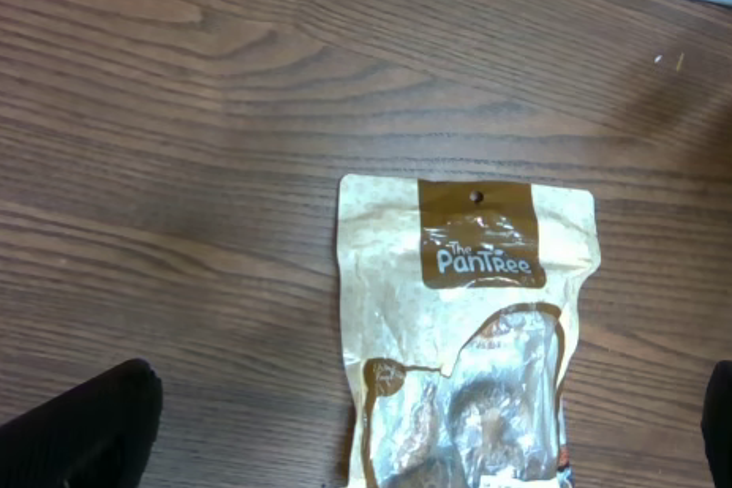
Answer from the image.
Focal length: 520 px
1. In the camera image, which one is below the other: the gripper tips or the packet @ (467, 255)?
The gripper tips
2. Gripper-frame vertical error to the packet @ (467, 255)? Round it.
8 cm down
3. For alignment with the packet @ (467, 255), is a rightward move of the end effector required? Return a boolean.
True
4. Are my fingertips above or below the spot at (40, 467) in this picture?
Above
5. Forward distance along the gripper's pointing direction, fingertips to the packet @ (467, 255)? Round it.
18 cm
